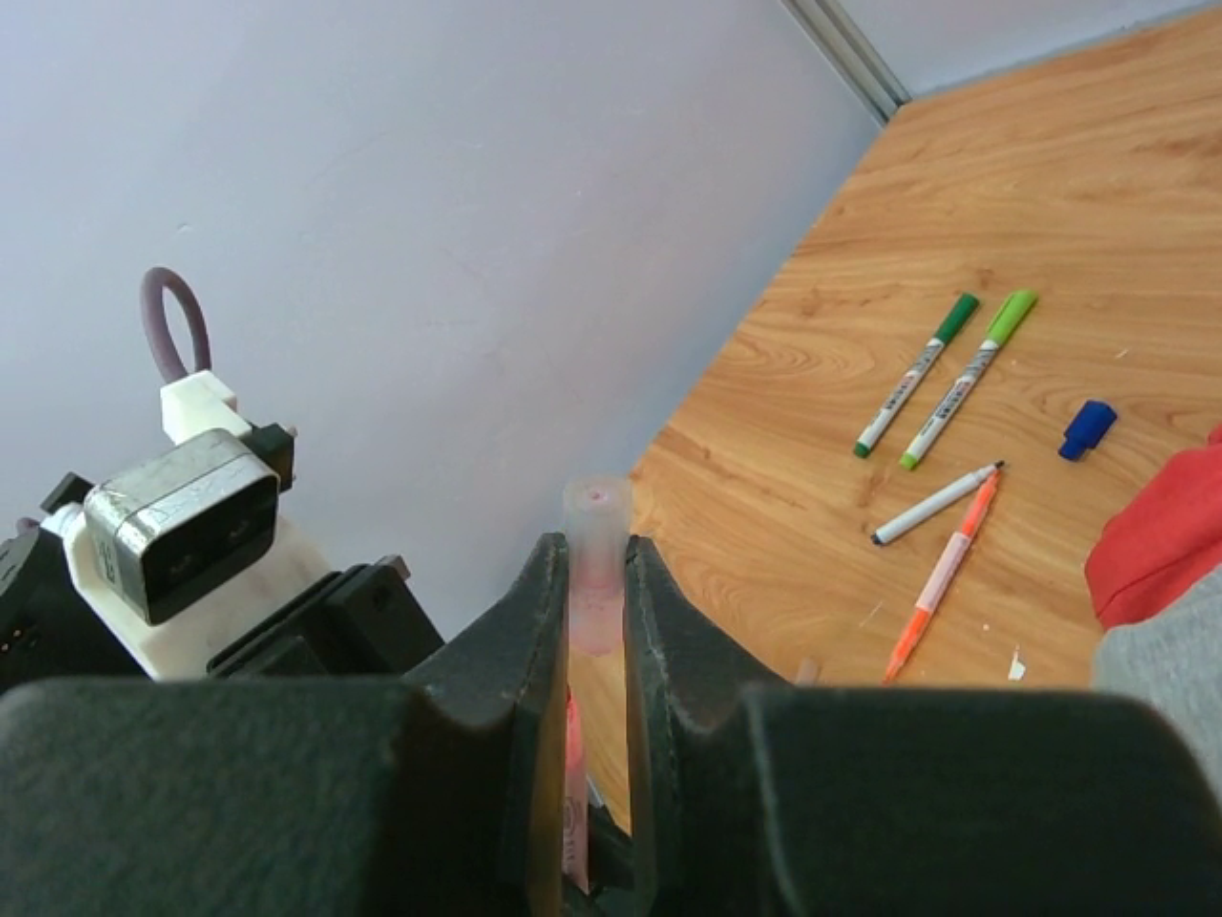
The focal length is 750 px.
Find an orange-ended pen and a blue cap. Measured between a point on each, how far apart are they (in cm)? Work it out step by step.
Orange-ended pen: pixel (957, 549), depth ≈ 40.7 cm
Blue cap: pixel (1096, 415), depth ≈ 38.6 cm
Offset in the image plane ≈ 9.7 cm
Depth offset = 40.7 − 38.6 = 2.1 cm
Total distance = √(offset in the image plane² + depth offset²) = √(9.7² + 2.1²) = 9.9 cm
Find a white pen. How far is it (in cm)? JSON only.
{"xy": [969, 482], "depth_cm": 43.0}
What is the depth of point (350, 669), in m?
0.226
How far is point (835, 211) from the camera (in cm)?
78.5
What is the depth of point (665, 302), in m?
0.825
